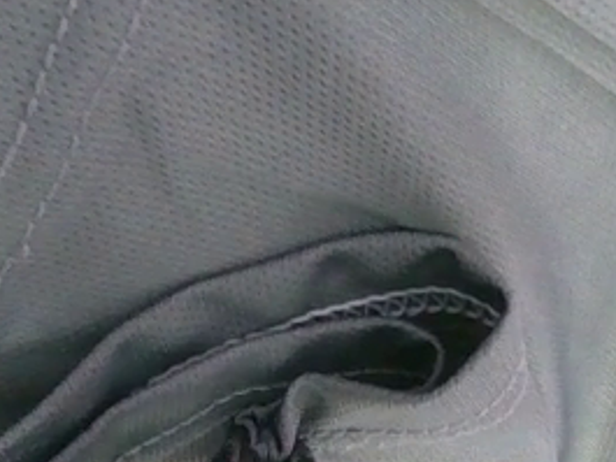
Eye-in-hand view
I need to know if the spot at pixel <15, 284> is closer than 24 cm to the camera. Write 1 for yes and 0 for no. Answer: 1
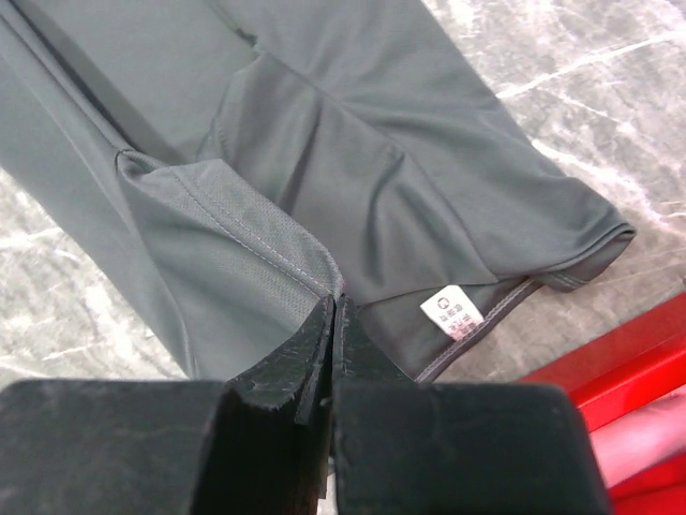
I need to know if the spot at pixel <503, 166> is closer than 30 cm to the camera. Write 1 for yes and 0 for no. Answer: 1
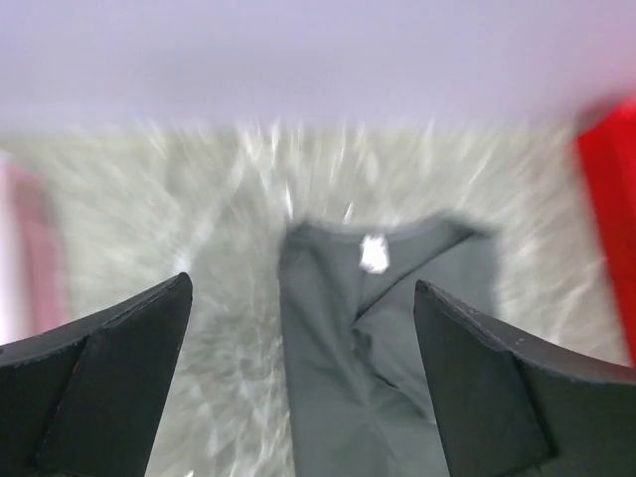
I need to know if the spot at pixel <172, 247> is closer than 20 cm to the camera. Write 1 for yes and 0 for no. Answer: 0
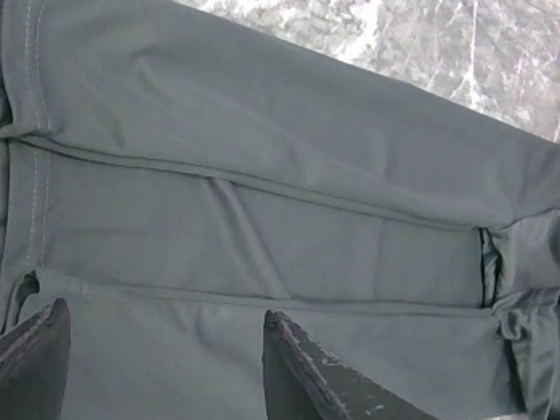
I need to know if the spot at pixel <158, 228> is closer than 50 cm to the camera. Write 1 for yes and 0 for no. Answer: 1
